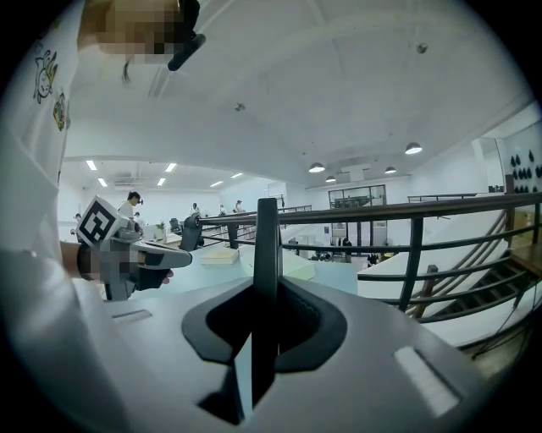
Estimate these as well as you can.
the point at (177, 254) or the point at (264, 160) in front:
The point at (177, 254)
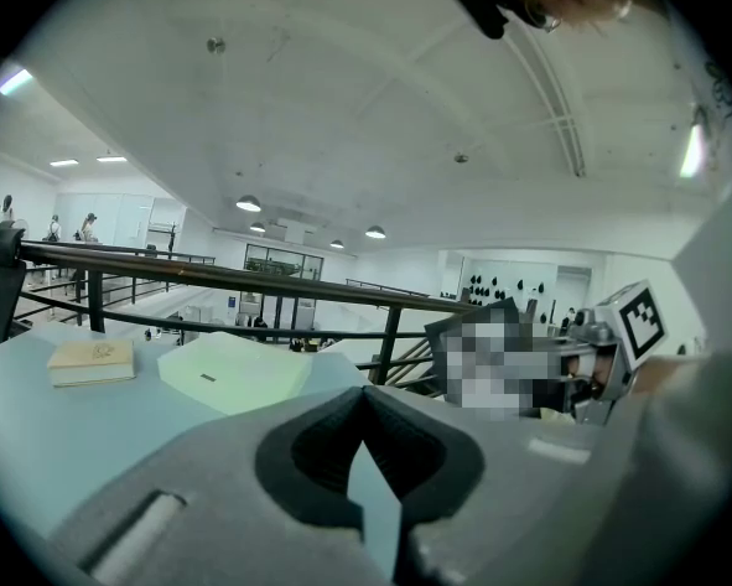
the point at (416, 212) or the point at (392, 244) in front:
The point at (416, 212)
